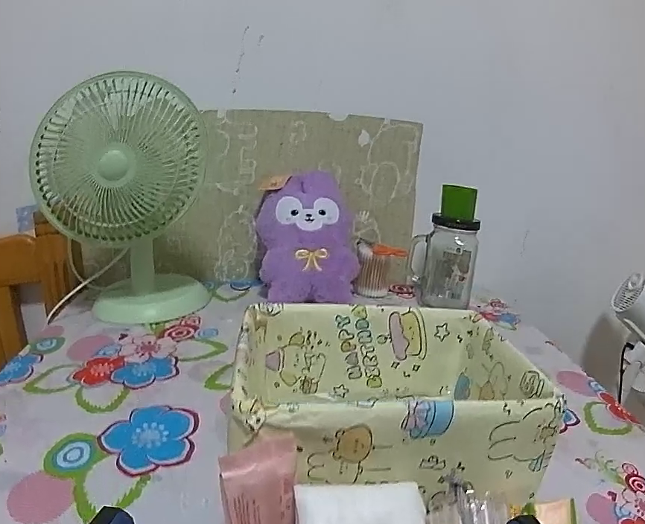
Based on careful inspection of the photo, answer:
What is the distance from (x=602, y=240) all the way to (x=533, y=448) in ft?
2.463

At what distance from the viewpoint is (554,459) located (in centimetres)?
32.6

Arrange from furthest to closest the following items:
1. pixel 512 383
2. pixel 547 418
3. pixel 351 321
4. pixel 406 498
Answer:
pixel 351 321
pixel 512 383
pixel 547 418
pixel 406 498

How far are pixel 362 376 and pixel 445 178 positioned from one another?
1.615 feet

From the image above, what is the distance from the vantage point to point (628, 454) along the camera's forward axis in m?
0.332

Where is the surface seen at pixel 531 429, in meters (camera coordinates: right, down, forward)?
(0.122, 0.090, 0.233)

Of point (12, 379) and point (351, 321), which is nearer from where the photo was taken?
point (351, 321)

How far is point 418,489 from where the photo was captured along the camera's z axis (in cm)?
22.2

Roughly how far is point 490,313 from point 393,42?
0.467 metres

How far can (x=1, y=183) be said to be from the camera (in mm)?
657

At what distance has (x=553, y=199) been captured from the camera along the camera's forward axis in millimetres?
789

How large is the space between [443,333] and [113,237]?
39.3 cm

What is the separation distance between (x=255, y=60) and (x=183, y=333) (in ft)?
1.446

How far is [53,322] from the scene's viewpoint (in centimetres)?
56.5

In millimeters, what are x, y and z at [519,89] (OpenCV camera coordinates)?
(343, -329, 734)

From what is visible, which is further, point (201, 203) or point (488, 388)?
point (201, 203)

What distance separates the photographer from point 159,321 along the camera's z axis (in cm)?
57.4

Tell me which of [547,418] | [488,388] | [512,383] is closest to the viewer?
[547,418]

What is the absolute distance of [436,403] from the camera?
0.223 metres

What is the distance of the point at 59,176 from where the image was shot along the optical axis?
1.548 ft

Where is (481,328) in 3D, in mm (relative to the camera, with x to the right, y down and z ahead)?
(129, 50, 354)

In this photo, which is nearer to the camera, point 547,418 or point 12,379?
point 547,418

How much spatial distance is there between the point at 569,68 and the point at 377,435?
0.825m
